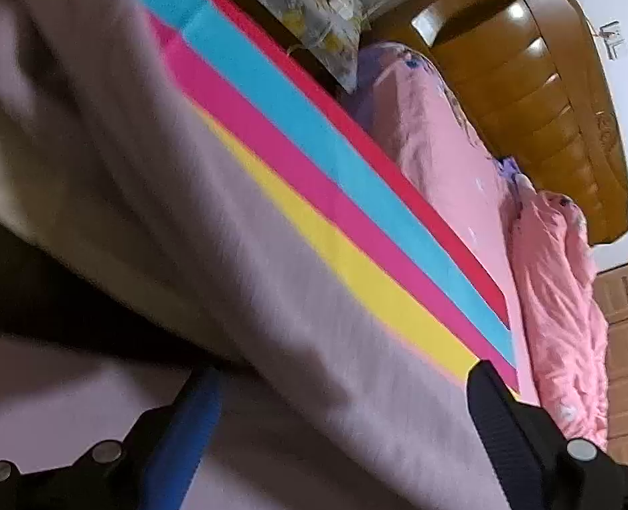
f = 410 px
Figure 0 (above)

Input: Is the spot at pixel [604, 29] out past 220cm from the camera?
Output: no
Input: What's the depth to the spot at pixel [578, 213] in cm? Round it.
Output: 122cm
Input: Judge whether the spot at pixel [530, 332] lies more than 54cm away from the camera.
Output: yes
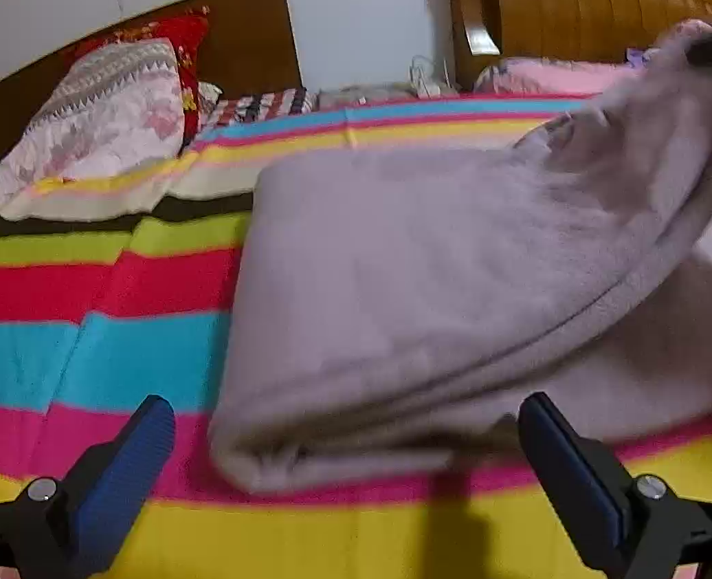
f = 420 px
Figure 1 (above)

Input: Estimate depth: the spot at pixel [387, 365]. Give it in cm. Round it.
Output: 12cm
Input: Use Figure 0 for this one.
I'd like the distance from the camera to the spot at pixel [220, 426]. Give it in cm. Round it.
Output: 16cm
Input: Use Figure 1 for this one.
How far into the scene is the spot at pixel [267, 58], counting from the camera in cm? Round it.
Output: 138cm
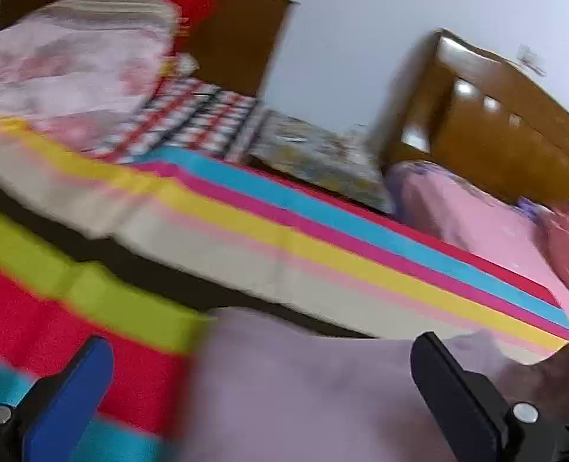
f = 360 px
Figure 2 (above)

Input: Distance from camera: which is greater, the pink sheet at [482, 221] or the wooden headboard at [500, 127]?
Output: the wooden headboard
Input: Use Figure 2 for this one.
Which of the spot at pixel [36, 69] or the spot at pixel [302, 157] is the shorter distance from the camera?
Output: the spot at pixel [36, 69]
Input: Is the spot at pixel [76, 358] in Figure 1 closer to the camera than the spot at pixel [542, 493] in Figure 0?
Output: no
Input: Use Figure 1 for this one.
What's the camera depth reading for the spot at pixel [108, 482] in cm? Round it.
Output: 7cm
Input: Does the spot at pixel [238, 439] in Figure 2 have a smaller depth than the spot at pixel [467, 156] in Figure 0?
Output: yes
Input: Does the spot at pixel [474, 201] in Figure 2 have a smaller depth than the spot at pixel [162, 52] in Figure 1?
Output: no
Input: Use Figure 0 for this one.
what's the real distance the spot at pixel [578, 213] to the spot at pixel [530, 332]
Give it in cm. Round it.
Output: 52cm
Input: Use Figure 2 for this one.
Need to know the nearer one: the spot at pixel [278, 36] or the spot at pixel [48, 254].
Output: the spot at pixel [48, 254]
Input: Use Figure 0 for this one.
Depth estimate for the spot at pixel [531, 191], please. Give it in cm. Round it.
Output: 142cm
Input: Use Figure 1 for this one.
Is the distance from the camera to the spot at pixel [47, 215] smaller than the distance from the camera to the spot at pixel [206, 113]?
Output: yes
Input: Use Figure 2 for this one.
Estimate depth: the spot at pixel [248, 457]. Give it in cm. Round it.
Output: 16cm
